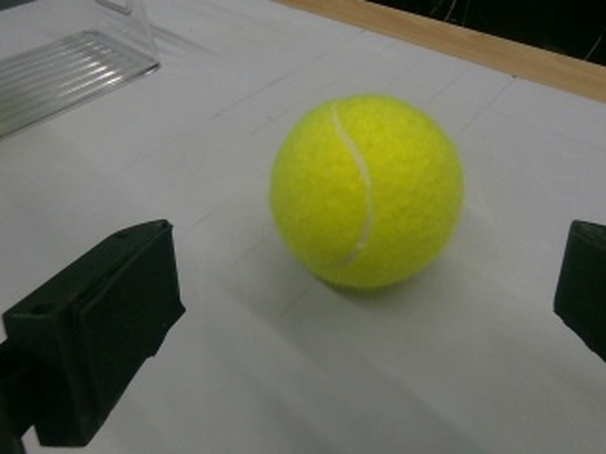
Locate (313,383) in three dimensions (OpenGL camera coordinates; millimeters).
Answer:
(4, -51, -133)

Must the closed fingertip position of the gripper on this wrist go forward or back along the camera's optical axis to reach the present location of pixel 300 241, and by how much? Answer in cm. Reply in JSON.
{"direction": "forward", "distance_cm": 2.0}

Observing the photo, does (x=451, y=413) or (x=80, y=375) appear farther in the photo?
(x=451, y=413)

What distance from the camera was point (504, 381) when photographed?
129 millimetres

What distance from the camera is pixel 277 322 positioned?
149mm

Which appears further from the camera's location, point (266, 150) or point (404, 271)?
point (266, 150)

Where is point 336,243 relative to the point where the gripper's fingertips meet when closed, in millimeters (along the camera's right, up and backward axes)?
(-7, 2, -10)

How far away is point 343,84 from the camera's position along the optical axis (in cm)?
26.1

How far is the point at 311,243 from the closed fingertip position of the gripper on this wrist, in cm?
2.1

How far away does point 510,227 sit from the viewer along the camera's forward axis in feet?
0.56

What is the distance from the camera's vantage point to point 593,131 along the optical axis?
0.702 feet

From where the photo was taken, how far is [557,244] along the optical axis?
6.46 inches

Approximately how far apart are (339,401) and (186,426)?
4.7 cm

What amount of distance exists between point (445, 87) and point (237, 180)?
0.15 metres

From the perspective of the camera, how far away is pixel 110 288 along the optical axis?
0.07m

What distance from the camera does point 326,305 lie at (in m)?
0.15

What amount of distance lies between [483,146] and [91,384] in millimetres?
204

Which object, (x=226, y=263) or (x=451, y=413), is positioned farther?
(x=226, y=263)

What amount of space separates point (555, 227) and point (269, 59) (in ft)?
0.69

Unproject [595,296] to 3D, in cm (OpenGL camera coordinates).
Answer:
(6.0, -1.4, -8.0)

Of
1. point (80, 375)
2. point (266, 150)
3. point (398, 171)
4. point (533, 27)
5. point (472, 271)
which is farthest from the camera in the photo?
point (533, 27)

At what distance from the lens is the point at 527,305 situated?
0.15m

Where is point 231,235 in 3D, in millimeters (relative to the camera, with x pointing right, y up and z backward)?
(-30, -4, -179)

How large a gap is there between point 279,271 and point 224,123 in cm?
11.0

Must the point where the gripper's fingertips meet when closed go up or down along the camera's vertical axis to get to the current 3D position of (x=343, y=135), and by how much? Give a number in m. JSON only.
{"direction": "up", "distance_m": 0.033}

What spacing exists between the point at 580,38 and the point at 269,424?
152.9 cm

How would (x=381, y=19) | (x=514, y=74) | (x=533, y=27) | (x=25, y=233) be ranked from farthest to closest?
(x=533, y=27)
(x=381, y=19)
(x=514, y=74)
(x=25, y=233)
